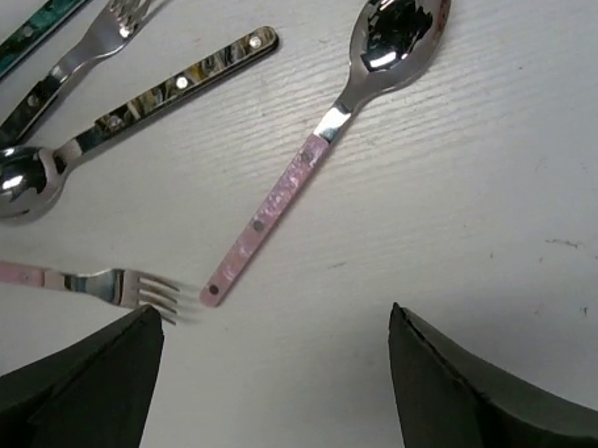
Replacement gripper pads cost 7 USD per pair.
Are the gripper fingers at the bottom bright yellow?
No, the gripper fingers are black.
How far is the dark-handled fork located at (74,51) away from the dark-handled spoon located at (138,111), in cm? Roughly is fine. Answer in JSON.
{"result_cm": 6}
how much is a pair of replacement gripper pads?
7 USD per pair
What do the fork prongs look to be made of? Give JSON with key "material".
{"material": "metal"}
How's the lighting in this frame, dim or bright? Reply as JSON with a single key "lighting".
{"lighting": "dim"}
